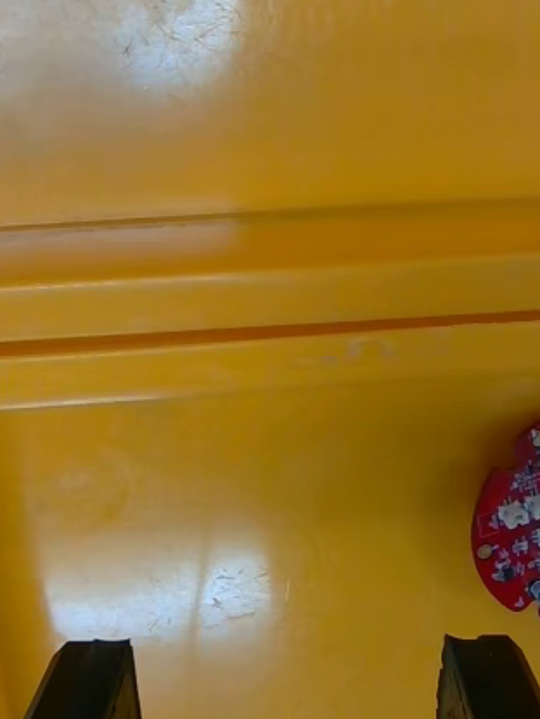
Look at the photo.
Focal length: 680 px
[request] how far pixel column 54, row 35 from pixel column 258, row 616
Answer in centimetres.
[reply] 22.6 cm
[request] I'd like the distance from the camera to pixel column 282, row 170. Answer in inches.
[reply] 8.6 in
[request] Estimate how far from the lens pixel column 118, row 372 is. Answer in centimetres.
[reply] 17.9 cm
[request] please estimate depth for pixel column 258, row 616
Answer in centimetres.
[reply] 28.0 cm
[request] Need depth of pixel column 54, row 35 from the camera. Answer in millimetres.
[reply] 206 mm
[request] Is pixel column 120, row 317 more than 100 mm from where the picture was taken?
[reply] Yes
